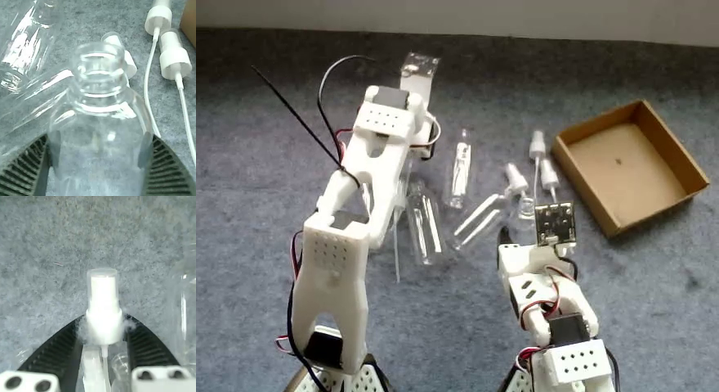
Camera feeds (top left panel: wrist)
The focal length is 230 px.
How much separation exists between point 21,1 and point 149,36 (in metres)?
0.15

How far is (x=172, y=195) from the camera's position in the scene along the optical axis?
0.277ft

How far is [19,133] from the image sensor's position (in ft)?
0.58

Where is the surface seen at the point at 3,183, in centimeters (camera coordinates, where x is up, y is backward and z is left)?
(-3.2, -8.5, 3.5)

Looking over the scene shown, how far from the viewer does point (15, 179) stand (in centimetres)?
8.8

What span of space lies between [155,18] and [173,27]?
0.03 m

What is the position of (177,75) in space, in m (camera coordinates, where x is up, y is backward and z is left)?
(0.018, -0.189, -0.063)

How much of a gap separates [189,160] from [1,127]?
0.467 feet

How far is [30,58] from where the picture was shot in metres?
0.21

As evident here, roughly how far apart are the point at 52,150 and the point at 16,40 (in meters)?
0.15

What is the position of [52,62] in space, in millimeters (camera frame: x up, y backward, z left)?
(33, -211, 42)

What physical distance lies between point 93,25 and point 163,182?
18.1 cm

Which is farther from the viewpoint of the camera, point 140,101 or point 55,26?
point 55,26

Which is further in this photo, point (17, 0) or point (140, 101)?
point (17, 0)

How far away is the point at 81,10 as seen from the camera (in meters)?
0.24

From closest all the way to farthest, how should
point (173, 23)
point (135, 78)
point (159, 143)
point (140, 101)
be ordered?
point (159, 143) → point (140, 101) → point (135, 78) → point (173, 23)

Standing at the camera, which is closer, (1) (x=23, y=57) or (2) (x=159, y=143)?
(2) (x=159, y=143)

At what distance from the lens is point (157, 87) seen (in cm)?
19.8

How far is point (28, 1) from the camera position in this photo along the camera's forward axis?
25.3cm

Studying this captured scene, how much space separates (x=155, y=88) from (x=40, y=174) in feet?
0.43

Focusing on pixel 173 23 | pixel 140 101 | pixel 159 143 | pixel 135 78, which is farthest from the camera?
pixel 173 23

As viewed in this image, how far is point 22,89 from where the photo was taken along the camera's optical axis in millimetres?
198

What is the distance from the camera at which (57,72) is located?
0.21m
